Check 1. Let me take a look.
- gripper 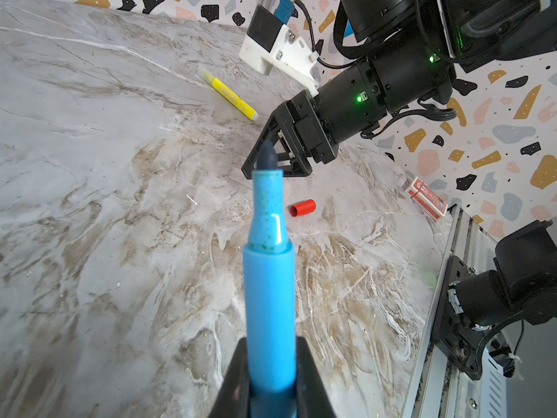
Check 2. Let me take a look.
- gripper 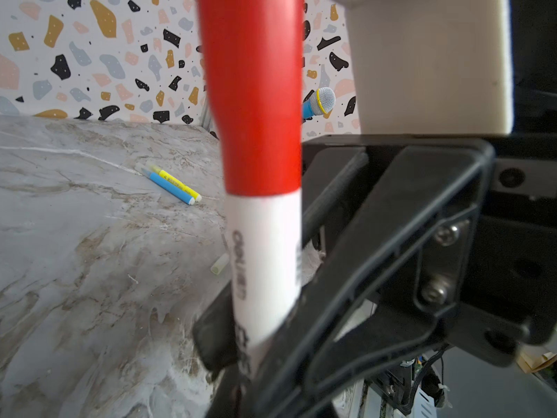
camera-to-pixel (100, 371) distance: 21.5 cm
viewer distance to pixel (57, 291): 24.8 cm
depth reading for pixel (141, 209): 39.2 cm
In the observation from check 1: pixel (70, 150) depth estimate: 24.4 cm
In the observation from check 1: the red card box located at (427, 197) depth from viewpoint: 50.9 cm
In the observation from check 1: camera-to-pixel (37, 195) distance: 20.6 cm
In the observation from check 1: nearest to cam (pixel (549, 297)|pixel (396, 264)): pixel (549, 297)
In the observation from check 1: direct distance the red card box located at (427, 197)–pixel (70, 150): 60.0 cm
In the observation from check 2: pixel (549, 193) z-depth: 6.4 cm
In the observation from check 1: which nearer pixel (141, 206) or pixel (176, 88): pixel (141, 206)
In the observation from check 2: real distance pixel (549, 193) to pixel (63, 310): 35.8 cm
